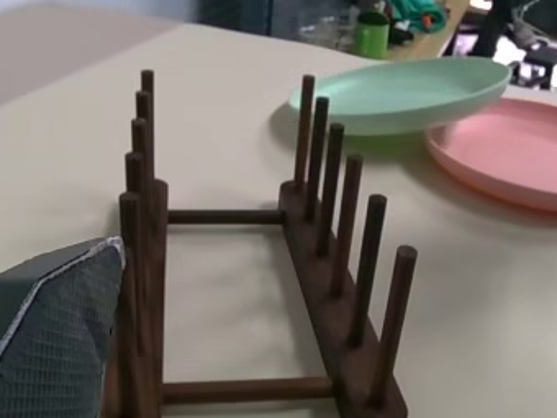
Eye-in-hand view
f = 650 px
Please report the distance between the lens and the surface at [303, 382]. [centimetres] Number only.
28.4
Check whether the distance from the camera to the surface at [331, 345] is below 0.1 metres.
no
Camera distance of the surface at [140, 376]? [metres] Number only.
0.269
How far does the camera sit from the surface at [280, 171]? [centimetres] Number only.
48.4
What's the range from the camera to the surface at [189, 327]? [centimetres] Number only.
32.5
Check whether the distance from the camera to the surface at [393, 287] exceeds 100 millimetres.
yes
